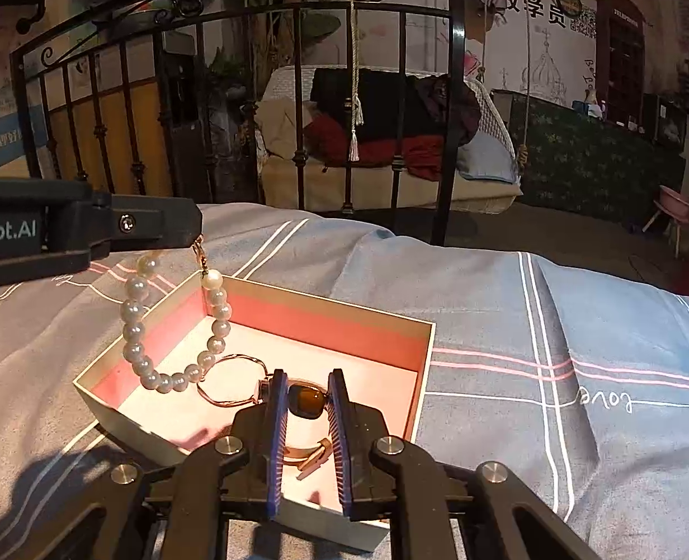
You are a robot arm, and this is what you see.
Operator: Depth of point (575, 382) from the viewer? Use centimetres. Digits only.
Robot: 23.1
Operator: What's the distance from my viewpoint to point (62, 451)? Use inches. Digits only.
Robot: 6.0
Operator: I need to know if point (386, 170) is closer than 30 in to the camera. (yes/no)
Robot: No.
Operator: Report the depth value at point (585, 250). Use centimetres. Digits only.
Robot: 160.3
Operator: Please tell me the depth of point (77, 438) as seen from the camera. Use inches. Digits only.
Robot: 6.5
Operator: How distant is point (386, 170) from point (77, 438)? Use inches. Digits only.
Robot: 48.9
